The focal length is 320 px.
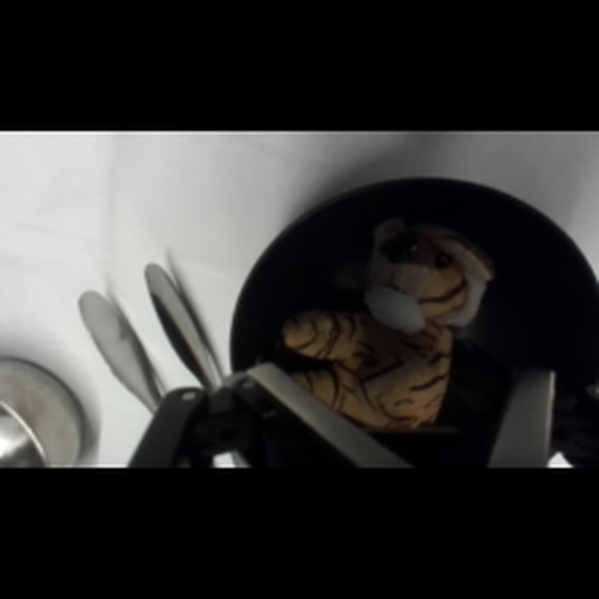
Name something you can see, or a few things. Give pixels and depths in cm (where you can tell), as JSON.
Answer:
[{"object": "tiger", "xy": [389, 340]}, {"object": "black bowl", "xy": [287, 282], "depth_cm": 18.3}]

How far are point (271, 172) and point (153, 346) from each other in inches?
5.83

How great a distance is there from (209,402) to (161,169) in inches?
6.38

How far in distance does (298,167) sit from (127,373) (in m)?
0.192

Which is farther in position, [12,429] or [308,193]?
[12,429]

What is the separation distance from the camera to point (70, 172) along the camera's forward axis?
20.8 cm

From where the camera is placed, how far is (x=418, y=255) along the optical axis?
0.146 m

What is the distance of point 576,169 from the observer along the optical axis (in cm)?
17.9

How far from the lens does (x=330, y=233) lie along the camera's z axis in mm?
172

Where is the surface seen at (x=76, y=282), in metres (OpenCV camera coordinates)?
(-0.159, -0.015, 0.229)

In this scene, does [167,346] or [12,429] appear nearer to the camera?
[167,346]

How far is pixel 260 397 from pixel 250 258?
0.413 ft

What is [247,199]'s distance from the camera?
20.1cm

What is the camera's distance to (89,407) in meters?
0.257

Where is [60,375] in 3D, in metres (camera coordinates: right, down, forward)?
(-0.188, 0.056, 0.252)

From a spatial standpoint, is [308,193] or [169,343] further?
[169,343]

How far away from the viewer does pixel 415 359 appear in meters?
0.147

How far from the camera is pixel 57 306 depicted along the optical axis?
236 mm
